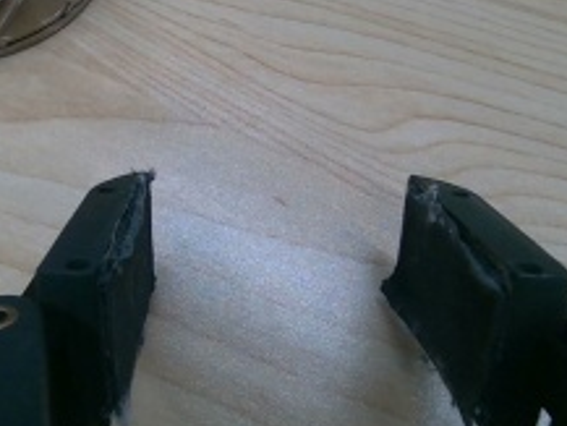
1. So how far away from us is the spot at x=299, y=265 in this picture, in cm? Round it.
Looks like 11 centimetres.
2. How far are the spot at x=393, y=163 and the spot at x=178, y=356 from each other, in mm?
I get 61 millimetres.
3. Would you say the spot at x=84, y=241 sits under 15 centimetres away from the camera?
Yes.
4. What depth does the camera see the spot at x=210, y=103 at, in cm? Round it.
13 centimetres.
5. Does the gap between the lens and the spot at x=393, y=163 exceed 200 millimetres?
No.
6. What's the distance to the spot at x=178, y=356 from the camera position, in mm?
It's 101 millimetres away.
